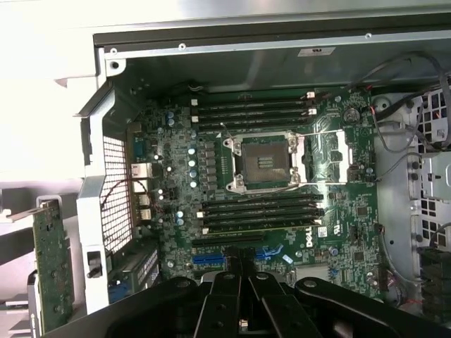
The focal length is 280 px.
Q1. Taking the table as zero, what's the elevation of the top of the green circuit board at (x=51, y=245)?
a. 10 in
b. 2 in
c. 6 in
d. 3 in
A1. d

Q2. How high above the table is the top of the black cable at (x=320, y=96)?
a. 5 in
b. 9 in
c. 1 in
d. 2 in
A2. a

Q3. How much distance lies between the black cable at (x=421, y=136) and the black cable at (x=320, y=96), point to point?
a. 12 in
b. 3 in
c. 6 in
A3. c

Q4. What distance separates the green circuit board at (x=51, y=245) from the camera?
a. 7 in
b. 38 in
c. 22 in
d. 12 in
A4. d

